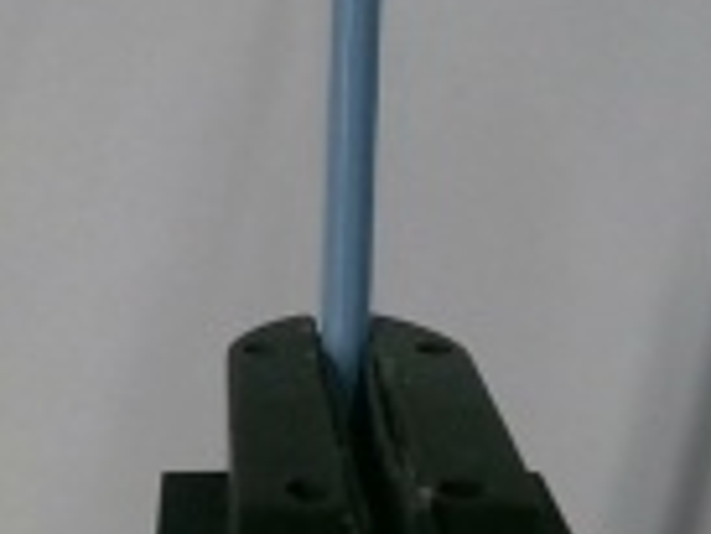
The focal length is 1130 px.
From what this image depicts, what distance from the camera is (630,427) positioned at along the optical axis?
153mm

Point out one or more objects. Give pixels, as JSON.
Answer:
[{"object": "blue cord", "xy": [355, 38]}]

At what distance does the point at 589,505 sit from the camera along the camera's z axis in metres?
0.15

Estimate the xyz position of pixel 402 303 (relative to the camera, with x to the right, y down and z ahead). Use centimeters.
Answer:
(0.7, 0.6, 17.6)

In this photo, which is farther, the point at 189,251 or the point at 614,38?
the point at 189,251

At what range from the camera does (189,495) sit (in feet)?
0.29

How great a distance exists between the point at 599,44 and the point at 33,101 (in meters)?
0.12

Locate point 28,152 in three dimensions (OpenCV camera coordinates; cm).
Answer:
(-6.7, -2.3, 22.6)

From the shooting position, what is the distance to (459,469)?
0.08 metres

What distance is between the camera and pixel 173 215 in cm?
20.2

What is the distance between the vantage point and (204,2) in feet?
0.71

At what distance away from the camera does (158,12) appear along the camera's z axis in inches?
8.70

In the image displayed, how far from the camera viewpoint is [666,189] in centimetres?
16.2

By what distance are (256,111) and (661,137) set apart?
0.232 feet

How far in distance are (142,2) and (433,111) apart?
0.07m

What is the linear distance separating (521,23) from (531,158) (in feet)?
0.08
